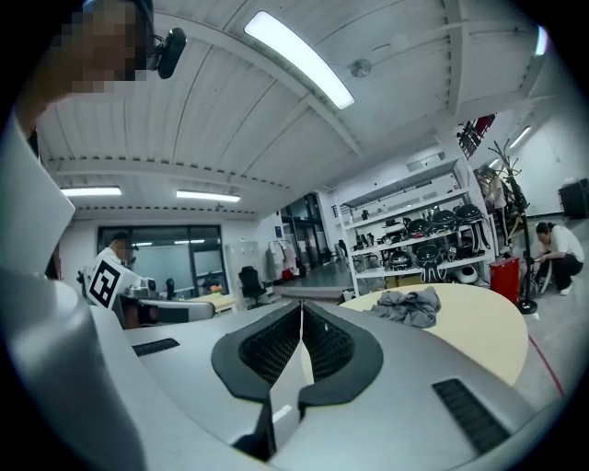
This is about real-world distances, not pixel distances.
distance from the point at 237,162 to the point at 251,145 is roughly 45cm
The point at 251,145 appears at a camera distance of 187cm.
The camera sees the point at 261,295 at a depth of 365cm.
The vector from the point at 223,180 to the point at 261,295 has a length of 306cm.
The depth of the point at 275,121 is 154cm.
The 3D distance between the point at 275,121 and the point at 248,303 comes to 401cm.
